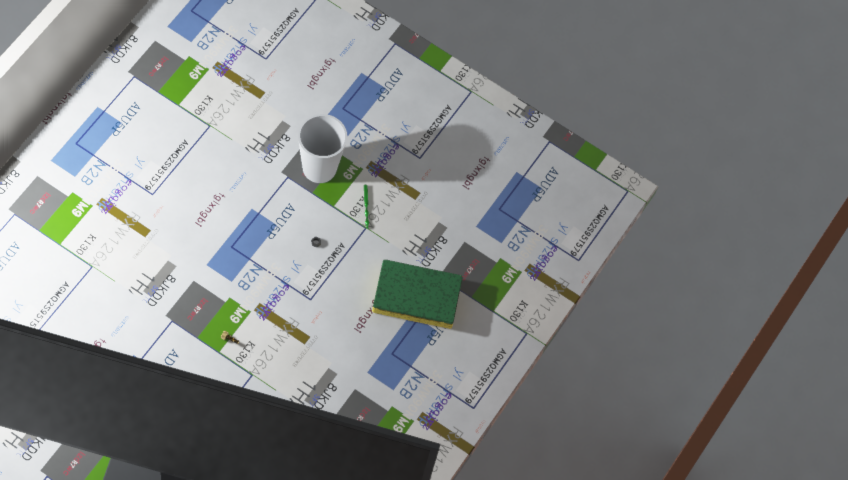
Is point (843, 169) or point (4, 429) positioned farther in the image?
point (843, 169)

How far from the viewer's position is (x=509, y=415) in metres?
3.569

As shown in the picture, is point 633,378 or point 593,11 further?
point 593,11

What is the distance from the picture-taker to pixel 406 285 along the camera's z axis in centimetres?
273.9

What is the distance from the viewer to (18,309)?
2.701 meters

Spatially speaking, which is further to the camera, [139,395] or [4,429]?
[4,429]

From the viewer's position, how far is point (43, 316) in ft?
8.857

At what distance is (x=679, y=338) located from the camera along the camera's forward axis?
3.660 m

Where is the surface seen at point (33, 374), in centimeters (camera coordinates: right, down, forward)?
(-44.2, 15.2, 225.8)

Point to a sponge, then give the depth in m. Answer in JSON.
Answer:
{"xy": [417, 294], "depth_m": 2.735}

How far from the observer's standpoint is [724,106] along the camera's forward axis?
3.869m

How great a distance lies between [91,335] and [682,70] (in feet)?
5.250

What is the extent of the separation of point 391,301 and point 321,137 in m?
0.258

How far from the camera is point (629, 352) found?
11.941 feet

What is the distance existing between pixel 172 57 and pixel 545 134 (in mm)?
550

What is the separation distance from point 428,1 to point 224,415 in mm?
1837

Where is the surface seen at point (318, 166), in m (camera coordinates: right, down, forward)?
(-0.146, -0.102, 2.756)

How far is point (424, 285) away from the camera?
274.1 cm
